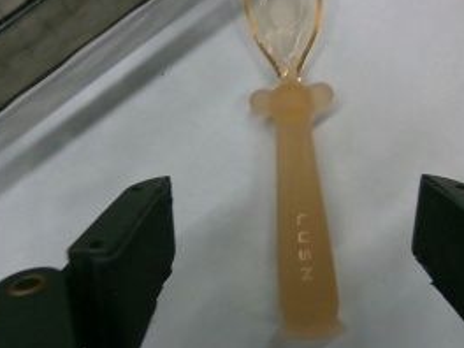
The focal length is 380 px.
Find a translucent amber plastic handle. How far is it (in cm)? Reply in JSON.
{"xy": [289, 102], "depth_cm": 12.6}
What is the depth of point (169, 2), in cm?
14.0
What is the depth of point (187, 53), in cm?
13.8
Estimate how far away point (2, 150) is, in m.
0.134
